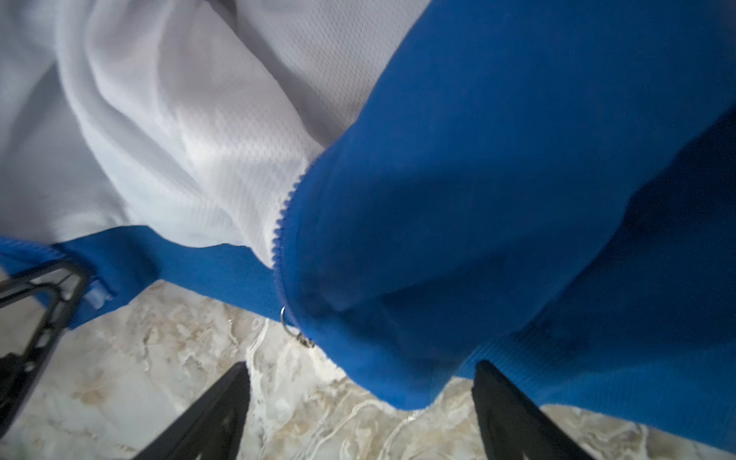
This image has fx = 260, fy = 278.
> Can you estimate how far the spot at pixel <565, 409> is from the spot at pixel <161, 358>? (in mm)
271 mm
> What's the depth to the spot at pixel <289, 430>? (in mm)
179 mm
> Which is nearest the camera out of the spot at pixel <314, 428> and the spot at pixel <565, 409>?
The spot at pixel <565, 409>
